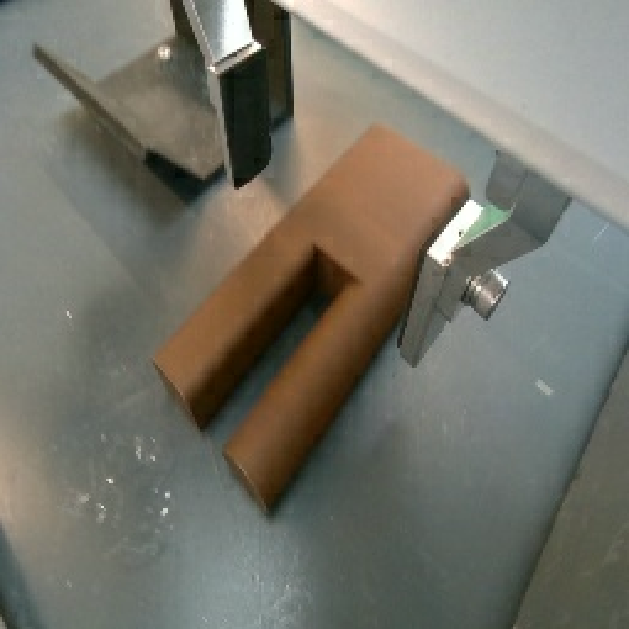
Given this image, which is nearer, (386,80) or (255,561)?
(255,561)

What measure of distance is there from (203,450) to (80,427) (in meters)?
0.054

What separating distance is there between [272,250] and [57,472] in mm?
111

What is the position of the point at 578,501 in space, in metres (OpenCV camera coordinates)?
(0.092, 0.049, 0.135)

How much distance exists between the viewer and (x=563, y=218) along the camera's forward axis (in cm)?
21.3

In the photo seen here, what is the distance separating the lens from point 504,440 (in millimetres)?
156

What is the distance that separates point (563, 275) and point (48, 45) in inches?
15.17

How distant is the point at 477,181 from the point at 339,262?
0.112 meters

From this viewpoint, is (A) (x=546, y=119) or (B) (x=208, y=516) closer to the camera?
(A) (x=546, y=119)

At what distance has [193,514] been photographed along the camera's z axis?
14.3 centimetres

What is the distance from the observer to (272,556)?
0.450ft

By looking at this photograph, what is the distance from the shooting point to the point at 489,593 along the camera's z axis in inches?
5.20

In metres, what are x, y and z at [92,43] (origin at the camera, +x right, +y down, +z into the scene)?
(-0.179, -0.164, 0.303)

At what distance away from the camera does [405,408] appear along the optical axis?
0.163 m

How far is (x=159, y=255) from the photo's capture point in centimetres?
20.2

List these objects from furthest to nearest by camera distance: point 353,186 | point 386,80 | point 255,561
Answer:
point 386,80 > point 353,186 > point 255,561

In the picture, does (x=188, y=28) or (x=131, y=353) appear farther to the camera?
(x=188, y=28)

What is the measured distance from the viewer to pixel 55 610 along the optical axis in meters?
0.129

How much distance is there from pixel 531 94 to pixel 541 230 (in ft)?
0.105

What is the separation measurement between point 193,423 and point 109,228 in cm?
11.2

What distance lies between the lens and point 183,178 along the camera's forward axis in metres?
0.228

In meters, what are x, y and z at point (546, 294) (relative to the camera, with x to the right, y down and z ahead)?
(0.113, -0.007, 0.189)

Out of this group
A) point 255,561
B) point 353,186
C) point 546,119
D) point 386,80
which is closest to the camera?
point 546,119
